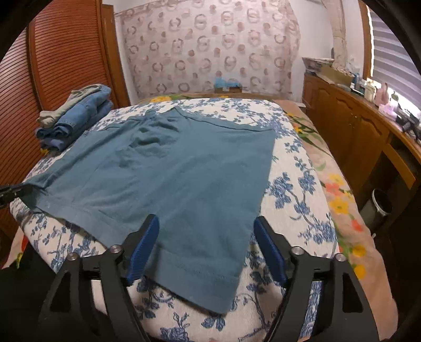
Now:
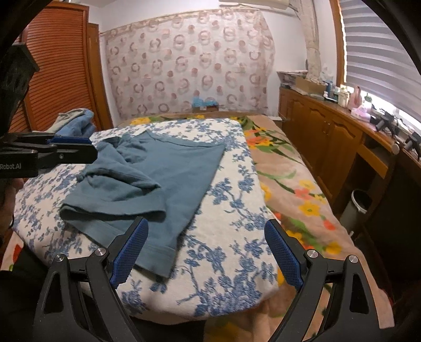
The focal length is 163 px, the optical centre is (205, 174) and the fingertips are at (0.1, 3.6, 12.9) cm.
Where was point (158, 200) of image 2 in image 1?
[204, 199]
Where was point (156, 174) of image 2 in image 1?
[198, 162]
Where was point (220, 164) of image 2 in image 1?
[273, 153]
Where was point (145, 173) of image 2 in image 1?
[180, 159]
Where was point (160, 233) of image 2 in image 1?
[213, 250]
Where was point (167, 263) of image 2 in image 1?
[228, 294]
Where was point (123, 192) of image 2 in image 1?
[152, 185]
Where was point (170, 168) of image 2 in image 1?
[213, 155]
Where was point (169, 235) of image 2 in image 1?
[227, 253]
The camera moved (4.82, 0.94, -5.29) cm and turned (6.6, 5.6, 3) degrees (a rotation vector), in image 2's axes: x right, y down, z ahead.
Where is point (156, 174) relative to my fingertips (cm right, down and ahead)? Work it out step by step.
Match in image 1: (198, 162)
Lens distortion: small
Without the rotation = (198, 162) rotated by (-6.6, -5.6, -3) degrees = (182, 182)
Shift in x = 182 - 156 = 26 px
Pixels from centre = 182 - 205 = -23 px
Depth = (focal length × move right - pixels from centre × move ahead) / shift = (163 × 4.82 - (-23) × (-5.29)) / 26 = (785.66 - 121.67) / 26 = 663.99 / 26 = 25.5 cm
Right of the camera ≈ -7.9 cm
Down from the camera ≈ 0.0 cm
From the fingertips = (right, down, depth) - fingertips = (-7.9, 0.0, 25.5) - (0.1, 3.6, 12.9) = (-8.0, -3.6, 12.6) cm
Between the fingers? no
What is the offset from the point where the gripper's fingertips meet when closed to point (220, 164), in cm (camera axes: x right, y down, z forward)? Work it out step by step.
Match in image 1: (273, 153)
Lens distortion: too large to triangulate
Depth by eye ≈ 27.8 cm
Right of the camera = (x - centre x) × depth / focal length = (220 - 205) × 27.8 / 163 = 2.6 cm
Down from the camera = (y - centre y) × depth / focal length = (164 - 174) × 27.8 / 163 = -1.7 cm
From the fingertips = (right, down, depth) - fingertips = (2.6, -1.7, 27.8) - (0.1, 3.6, 12.9) = (2.5, -5.3, 14.9) cm
Between the fingers? no
